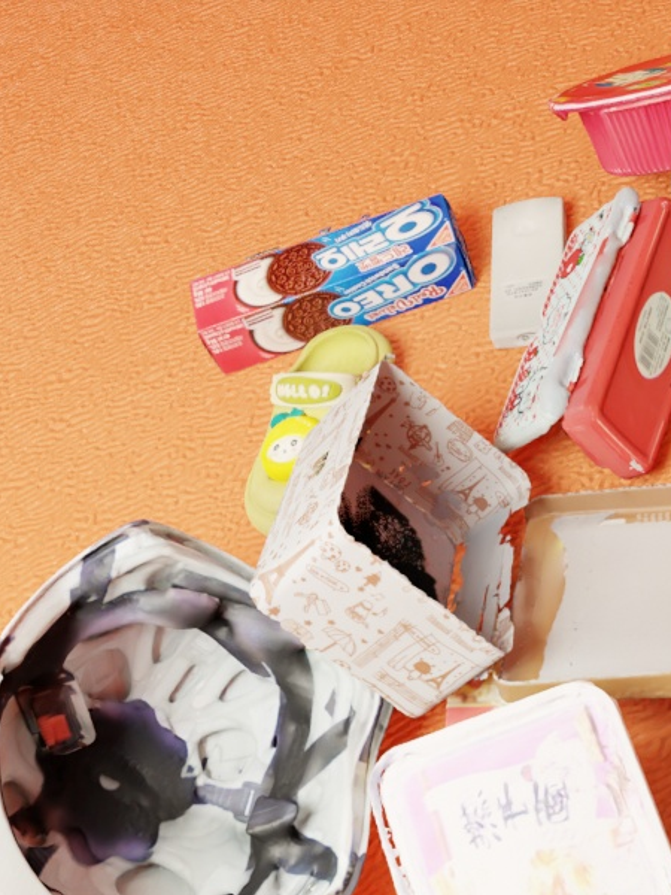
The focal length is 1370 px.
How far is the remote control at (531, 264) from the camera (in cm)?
100.9
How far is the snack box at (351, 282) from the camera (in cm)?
102.6
